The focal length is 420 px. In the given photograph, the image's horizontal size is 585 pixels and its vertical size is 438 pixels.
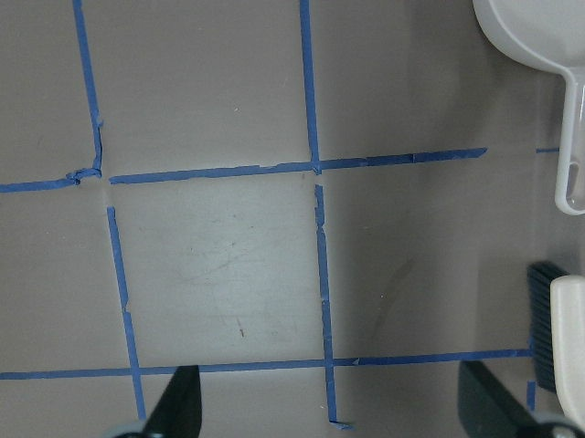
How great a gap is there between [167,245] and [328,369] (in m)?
0.24

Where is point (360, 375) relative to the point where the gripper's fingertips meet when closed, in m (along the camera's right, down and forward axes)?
(0.067, 0.131, 0.355)

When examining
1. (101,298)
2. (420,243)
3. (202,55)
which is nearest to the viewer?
(202,55)

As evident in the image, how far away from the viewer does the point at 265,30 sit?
1.455 feet

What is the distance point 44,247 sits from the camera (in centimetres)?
50.2

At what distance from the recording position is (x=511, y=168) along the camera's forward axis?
0.46m

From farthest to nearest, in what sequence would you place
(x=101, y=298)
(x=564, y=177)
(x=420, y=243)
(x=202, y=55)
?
(x=101, y=298), (x=420, y=243), (x=202, y=55), (x=564, y=177)

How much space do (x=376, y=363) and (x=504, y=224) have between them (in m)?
0.22

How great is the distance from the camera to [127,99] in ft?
1.52

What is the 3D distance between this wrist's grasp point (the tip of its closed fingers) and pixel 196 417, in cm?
5.0

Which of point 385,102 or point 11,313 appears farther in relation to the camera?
point 11,313

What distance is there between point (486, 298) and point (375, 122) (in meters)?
0.24

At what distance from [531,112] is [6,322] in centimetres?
65.8

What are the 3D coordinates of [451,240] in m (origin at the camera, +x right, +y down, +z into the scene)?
(0.176, 0.022, 0.478)

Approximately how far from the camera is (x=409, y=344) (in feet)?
1.66

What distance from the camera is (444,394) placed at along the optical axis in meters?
0.52

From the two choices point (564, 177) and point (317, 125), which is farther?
point (317, 125)

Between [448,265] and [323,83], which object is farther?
[448,265]

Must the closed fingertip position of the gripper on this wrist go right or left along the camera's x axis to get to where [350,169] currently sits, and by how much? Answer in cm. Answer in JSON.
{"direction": "right", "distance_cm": 4.9}

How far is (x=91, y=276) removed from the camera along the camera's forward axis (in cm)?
50.6

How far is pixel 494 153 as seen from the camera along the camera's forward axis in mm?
458

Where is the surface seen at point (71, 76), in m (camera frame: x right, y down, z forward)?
(-0.244, -0.158, 0.462)

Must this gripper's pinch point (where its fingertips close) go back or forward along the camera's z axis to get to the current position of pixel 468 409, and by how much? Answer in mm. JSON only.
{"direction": "back", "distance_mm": 21}

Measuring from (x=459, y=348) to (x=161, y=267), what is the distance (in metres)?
0.36

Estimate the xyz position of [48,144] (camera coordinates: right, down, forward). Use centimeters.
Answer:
(-27.8, -8.6, 47.8)

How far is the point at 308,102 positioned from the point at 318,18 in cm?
8.5

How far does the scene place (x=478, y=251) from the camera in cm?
47.9
